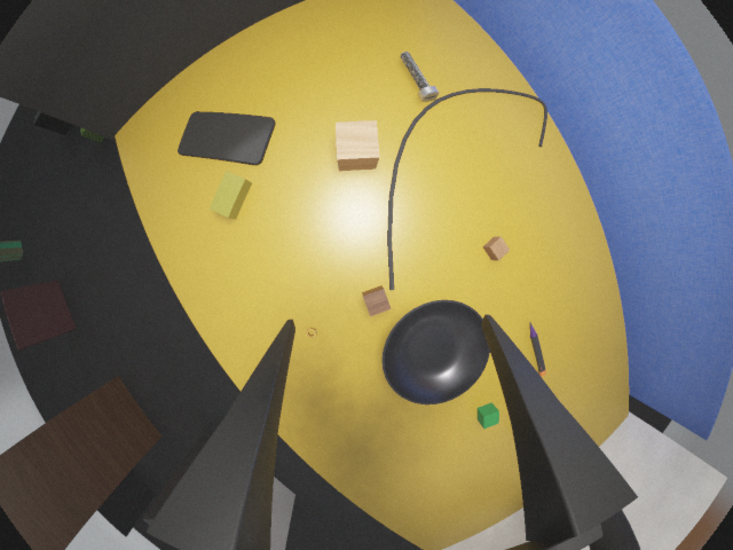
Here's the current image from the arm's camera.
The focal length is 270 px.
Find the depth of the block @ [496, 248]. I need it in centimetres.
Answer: 33.5
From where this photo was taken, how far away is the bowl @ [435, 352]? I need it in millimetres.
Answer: 367
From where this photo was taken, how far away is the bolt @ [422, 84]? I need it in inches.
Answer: 12.2
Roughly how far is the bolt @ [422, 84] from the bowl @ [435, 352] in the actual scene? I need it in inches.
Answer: 15.2
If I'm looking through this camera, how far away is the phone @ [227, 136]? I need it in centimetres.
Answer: 31.4
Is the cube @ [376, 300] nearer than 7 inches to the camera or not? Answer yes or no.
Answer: No
